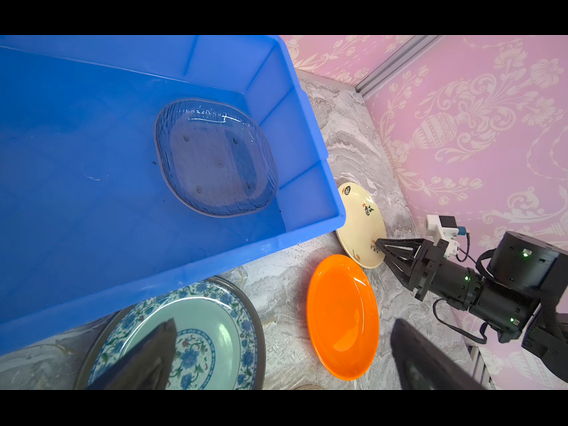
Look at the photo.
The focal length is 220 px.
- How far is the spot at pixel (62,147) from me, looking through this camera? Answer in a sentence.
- The estimated depth of the spot at pixel (62,147) from the camera is 19.0 cm.
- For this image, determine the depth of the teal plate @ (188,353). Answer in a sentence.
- Relative to the camera, the teal plate @ (188,353) sits at a depth of 20.8 cm.
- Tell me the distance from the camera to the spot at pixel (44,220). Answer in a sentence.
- Along the camera's viewing axis, the spot at pixel (44,220) is 17.0 cm out.
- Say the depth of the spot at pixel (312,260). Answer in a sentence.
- Relative to the camera, the spot at pixel (312,260) sits at a depth of 33.8 cm.
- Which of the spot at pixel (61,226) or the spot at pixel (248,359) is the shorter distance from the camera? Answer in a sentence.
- In this photo, of the spot at pixel (61,226) and the spot at pixel (248,359), the one closer to the camera is the spot at pixel (61,226).
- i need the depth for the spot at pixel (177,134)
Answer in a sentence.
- The spot at pixel (177,134) sits 25.4 cm from the camera.
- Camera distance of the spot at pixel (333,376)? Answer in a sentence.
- The z-distance from the camera to the spot at pixel (333,376) is 27.7 cm.
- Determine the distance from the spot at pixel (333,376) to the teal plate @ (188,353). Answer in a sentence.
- The distance separating the spot at pixel (333,376) and the teal plate @ (188,353) is roughly 17.7 cm.
